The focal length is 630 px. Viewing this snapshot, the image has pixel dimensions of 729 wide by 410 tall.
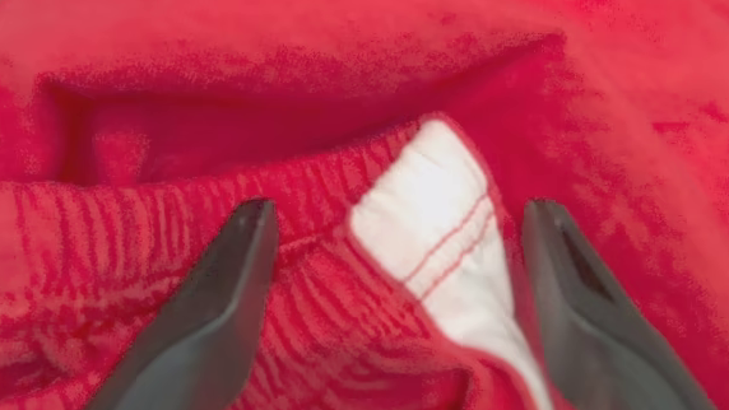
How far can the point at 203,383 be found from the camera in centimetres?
7.5

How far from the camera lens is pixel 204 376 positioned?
7.5 centimetres

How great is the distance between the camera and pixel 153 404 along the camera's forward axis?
0.231 ft

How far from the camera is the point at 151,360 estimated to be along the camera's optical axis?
74 mm

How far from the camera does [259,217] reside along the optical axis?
0.309ft

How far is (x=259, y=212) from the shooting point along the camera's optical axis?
9.5 cm

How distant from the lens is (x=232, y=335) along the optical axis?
0.264 feet

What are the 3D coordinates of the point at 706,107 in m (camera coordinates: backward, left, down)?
(-0.128, -0.073, -0.021)

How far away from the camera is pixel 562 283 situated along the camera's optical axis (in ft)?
0.278

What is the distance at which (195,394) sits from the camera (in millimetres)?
74

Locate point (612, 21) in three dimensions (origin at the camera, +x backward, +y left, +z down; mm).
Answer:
(-138, -57, -42)
